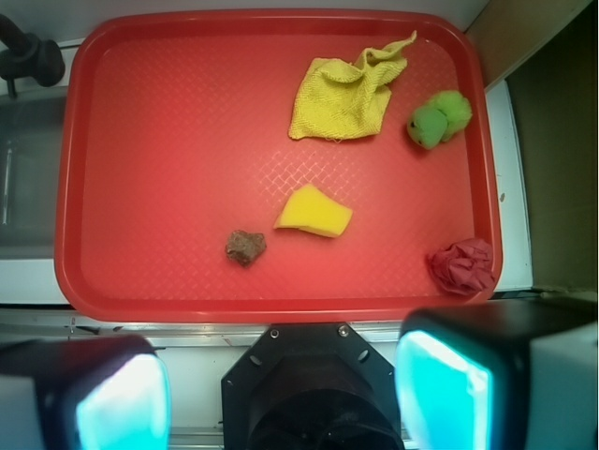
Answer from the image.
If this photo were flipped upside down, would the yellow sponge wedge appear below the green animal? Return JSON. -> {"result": "no"}
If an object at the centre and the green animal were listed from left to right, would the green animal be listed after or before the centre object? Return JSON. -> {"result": "after"}
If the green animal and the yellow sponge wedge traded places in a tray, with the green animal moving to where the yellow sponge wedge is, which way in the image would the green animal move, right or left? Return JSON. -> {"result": "left"}
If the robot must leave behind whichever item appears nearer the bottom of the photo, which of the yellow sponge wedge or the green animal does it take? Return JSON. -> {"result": "the green animal"}
